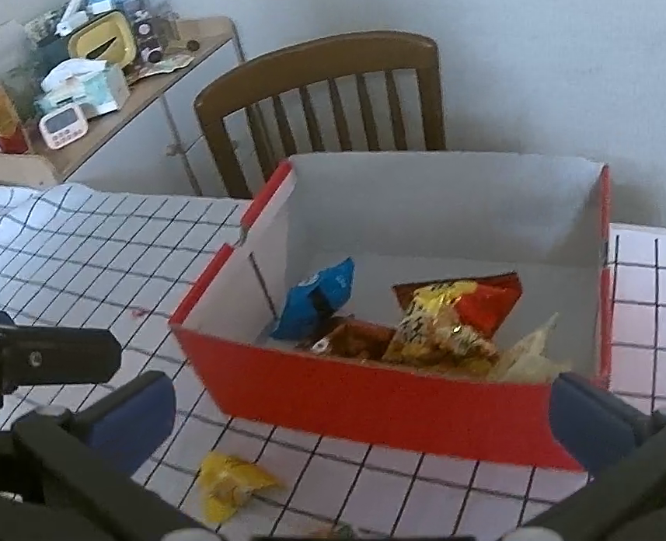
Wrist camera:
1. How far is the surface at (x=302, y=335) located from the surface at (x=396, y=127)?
around 71.7 centimeters
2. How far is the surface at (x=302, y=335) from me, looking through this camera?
around 48.8 centimeters
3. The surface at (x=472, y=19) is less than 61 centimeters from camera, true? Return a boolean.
false
